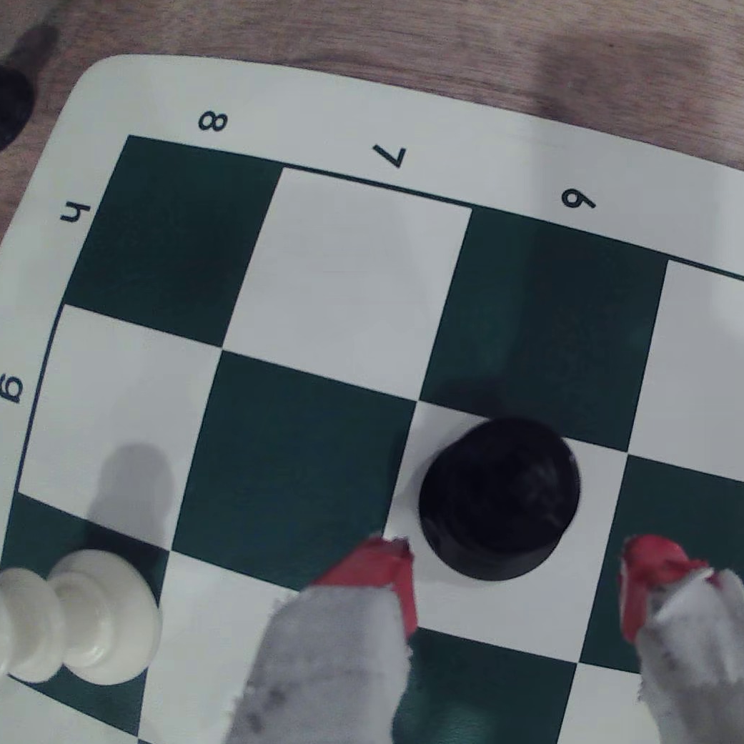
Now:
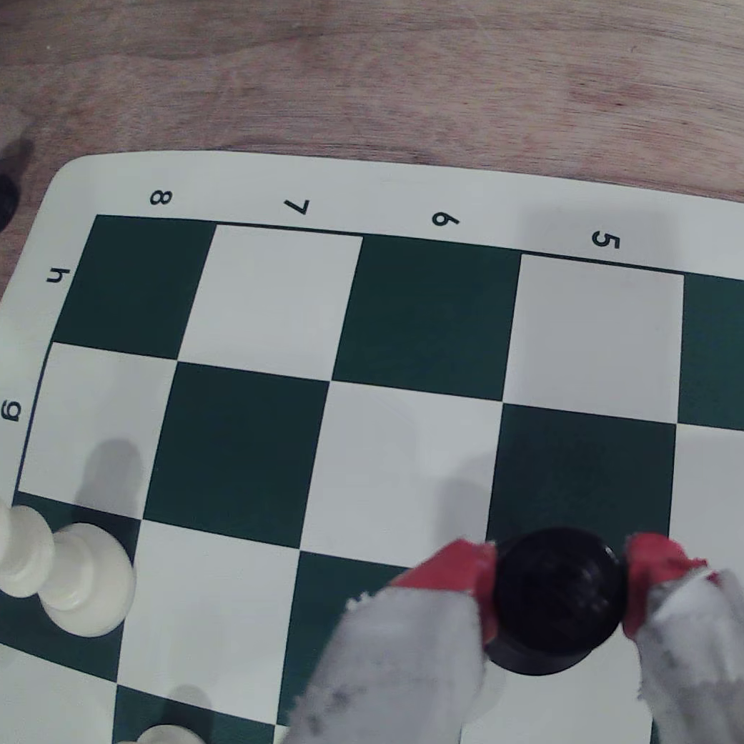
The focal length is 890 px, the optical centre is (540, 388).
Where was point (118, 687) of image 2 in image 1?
[140, 741]
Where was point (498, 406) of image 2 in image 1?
[621, 457]
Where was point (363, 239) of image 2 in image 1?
[472, 212]
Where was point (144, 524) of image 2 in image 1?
[173, 556]
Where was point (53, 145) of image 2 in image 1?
[82, 36]
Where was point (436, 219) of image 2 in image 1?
[566, 198]
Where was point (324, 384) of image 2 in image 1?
[410, 405]
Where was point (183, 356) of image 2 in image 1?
[229, 345]
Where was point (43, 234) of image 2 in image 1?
[60, 153]
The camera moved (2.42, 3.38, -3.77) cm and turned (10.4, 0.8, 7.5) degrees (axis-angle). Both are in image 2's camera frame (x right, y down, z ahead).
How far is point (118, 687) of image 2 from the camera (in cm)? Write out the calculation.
Same point in image 1: (140, 741)
Lens distortion: too large to triangulate
Depth ≈ 15.7 cm
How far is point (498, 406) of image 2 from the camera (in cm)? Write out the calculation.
Same point in image 1: (621, 457)
Lens distortion: small
Without the rotation = (621, 457) rotated by (-10.4, -0.8, -7.5) degrees = (630, 612)
Parallax in y = 612 - 406 = 206 px
Pixels from centre = 612 - 388 = 224 px
Depth = (focal length * move down - pixels from centre * move ahead) / parallax = (890 * 3.38 - 224 * (-3.77)) / 206 = (3008.2 - (-844.48)) / 206 = 3852.68 / 206 = 18.7 cm
